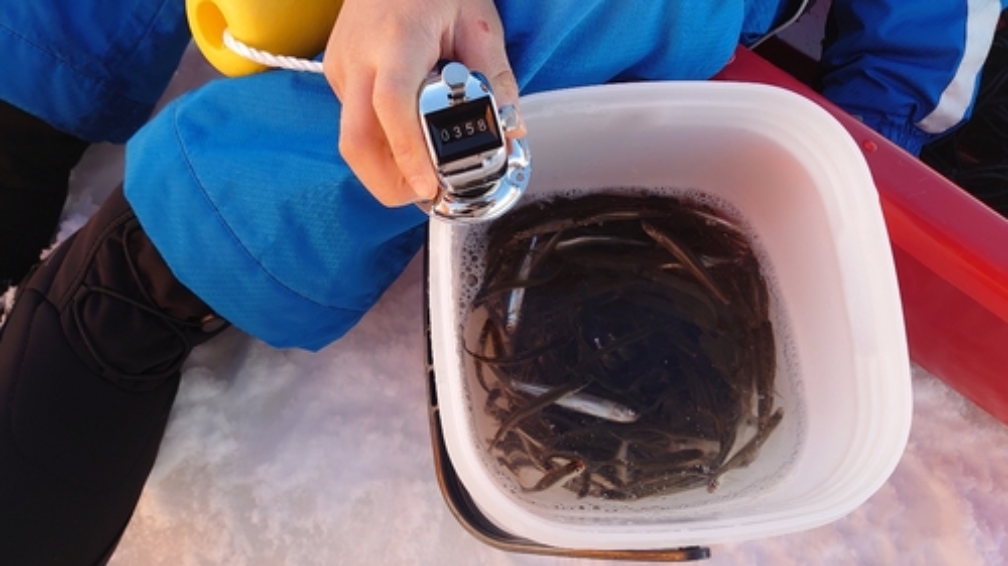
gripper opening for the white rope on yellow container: 0.2 inches
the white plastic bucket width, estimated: 8.9 inches
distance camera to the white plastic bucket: 22.2 inches
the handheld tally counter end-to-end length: 2.4 inches
